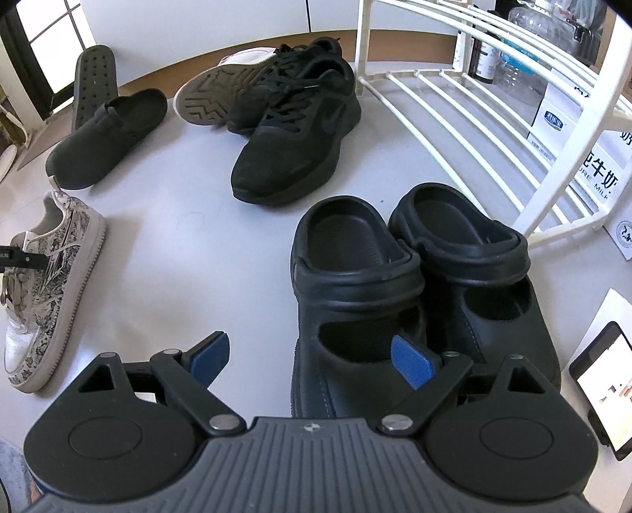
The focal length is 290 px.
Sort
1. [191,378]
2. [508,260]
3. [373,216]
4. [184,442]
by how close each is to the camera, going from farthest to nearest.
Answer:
[373,216] → [508,260] → [191,378] → [184,442]

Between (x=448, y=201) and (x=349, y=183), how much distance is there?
0.441ft

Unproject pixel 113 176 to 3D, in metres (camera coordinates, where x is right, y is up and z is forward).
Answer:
(-0.389, 0.175, 0.450)

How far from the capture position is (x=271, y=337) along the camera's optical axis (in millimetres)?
274

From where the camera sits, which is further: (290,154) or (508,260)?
(290,154)

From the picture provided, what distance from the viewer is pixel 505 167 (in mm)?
371

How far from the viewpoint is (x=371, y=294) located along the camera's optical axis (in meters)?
0.178

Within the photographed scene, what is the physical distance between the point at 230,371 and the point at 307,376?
107 mm

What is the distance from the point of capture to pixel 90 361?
27.1 cm

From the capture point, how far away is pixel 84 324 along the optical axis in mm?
298

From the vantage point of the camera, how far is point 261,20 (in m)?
0.464

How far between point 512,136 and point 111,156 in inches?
29.72

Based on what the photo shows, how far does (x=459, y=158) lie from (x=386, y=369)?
0.359 metres

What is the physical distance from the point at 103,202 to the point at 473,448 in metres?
0.570

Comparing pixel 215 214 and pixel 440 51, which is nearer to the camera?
pixel 215 214

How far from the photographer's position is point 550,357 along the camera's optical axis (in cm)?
16.7

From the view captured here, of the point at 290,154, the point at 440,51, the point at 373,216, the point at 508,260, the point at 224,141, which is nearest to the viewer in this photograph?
the point at 508,260

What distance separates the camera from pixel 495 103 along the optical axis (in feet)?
1.544

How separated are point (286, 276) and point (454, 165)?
29.0cm

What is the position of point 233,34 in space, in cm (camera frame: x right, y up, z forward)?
(-18.0, 51.8, 48.1)

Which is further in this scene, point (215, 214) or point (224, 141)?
point (224, 141)

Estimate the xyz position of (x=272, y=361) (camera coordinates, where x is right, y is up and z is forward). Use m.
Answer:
(-0.039, -0.088, 0.262)

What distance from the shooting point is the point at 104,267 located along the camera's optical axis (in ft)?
1.116
